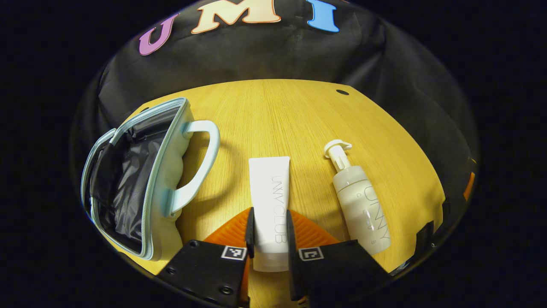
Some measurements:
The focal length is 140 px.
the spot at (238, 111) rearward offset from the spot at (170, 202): 0.204 metres
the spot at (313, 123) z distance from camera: 0.273 metres
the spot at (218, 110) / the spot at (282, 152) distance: 0.221 metres
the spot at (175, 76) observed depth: 0.391 metres
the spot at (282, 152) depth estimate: 0.216 metres
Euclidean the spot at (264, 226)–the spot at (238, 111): 0.285 metres
